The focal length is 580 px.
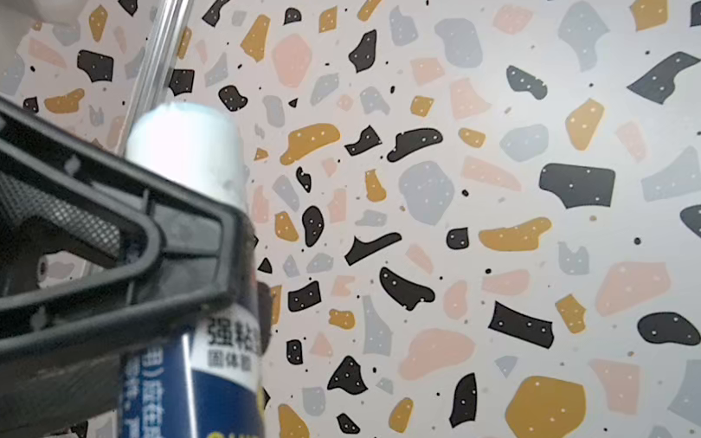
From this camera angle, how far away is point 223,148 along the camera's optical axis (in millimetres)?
107

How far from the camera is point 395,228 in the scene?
0.647 m

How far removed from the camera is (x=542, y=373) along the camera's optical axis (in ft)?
1.864

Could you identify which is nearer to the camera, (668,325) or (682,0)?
(668,325)

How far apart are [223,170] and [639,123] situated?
1.766 ft

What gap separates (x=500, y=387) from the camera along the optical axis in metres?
0.579

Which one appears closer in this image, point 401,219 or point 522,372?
point 522,372

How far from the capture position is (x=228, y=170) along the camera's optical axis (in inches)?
4.19

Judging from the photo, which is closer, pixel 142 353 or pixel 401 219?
pixel 142 353

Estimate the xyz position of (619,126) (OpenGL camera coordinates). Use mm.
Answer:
(214, 69, -583)

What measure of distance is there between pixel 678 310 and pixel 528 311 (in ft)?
0.342

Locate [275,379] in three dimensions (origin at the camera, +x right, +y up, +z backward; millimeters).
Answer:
(-91, -177, -672)

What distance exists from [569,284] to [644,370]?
82 millimetres

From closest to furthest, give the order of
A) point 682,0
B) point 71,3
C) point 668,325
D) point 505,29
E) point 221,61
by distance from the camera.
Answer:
point 71,3
point 668,325
point 682,0
point 505,29
point 221,61

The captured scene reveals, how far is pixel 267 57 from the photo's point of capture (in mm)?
750

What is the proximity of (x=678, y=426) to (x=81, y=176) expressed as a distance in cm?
54.3

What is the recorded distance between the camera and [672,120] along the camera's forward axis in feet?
1.867

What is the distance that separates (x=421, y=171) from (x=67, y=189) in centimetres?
56.8

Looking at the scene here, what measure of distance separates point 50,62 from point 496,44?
0.508 m

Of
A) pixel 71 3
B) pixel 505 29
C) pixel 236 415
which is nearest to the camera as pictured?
pixel 236 415

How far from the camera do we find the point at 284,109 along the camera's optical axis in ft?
2.392

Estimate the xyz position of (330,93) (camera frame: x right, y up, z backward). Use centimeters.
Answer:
(-3.2, 13.3, -70.5)

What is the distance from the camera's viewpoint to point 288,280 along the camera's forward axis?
2.255 feet
